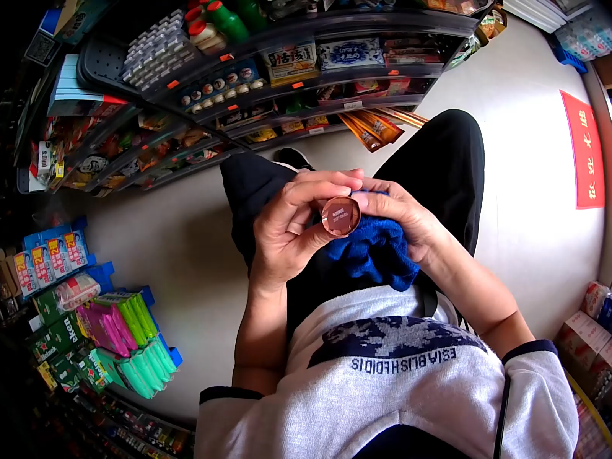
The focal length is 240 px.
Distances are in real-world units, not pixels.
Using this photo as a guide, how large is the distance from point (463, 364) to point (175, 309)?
4.716 ft

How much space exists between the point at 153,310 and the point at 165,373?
399 mm

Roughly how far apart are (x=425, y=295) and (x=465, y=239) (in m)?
0.13

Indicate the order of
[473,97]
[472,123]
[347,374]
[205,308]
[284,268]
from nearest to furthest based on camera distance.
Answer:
1. [347,374]
2. [284,268]
3. [472,123]
4. [473,97]
5. [205,308]

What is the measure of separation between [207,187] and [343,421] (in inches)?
43.67

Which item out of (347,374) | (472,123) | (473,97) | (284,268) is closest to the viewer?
(347,374)

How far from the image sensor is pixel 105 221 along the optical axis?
1179 millimetres

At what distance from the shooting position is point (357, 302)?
289mm

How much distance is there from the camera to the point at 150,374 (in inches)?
36.77

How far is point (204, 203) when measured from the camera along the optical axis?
1.08 m

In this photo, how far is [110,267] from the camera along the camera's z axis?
1.20m

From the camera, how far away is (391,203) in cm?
20.7

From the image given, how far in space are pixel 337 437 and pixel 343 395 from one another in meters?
0.04

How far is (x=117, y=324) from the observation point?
884 mm

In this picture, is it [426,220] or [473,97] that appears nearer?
[426,220]

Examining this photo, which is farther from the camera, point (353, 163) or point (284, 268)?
point (353, 163)

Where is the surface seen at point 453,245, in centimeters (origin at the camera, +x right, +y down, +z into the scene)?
(16.3, 1.6, 22.6)

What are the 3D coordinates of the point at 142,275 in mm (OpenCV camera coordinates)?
(-1032, 267, 1196)

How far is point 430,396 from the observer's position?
0.438 feet

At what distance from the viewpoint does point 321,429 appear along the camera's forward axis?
13.6cm

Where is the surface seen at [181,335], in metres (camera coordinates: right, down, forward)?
(-0.788, 0.644, 1.211)

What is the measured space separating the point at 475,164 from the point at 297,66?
386 mm

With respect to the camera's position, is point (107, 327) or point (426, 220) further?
point (107, 327)
